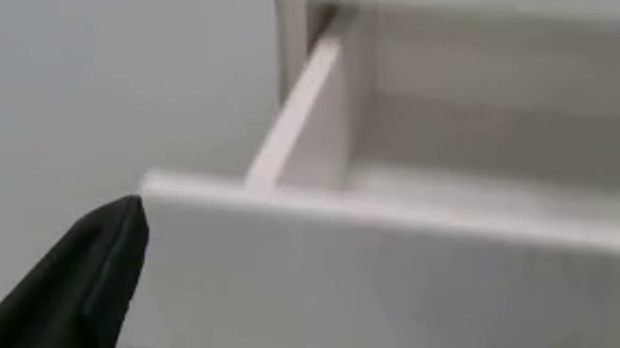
If I'm looking through this camera, how far away is the spot at pixel [448, 272]? [centimeters] Just the number. 33
How distant is the spot at pixel [456, 259] from the spot at pixel [257, 38]? [centimeters] Just the number. 32
Which is the far one, the spot at pixel [616, 279] or the spot at pixel [531, 77]? spot at pixel [531, 77]
Range to the spot at pixel [279, 49]? [centimeters] Just the number. 59
Is the spot at pixel [456, 259] more distant from the camera than 51 cm? Nope
